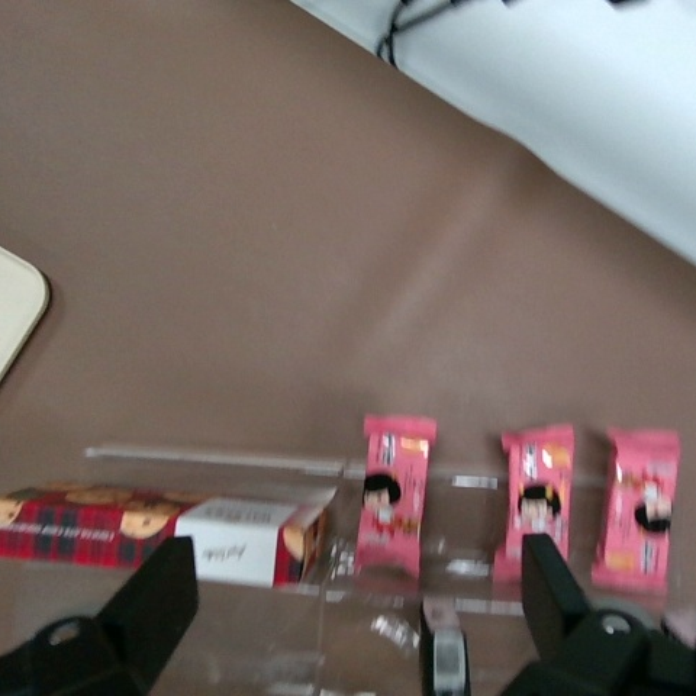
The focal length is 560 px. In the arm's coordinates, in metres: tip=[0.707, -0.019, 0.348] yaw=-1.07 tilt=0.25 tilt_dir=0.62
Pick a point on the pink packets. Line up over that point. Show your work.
Pink packets: at (396, 495)
Spot straight below the gripper: (402, 461)
Error right in the picture: about -0.005 m
Error up in the picture: about -0.026 m
Picture right, in the arm's axes = (cos(yaw), sin(yaw)) = (cos(-1.07), sin(-1.07)) = (0.480, -0.877)
Picture up, in the arm's axes = (-sin(yaw), cos(yaw)) = (0.877, 0.480)
Move = error right * picture right + error up * picture up = -0.005 * (0.480, -0.877) + (-0.026) * (0.877, 0.480) = (-0.025, -0.008) m
Goal = tip + move = (0.707, -0.019) + (-0.025, -0.008) = (0.682, -0.027) m
Distance to move = sqrt((-0.025)^2 + (-0.008)^2) = 0.026 m
Lined up to begin with (within 0.02 m)? 0.026 >= 0.02, so no
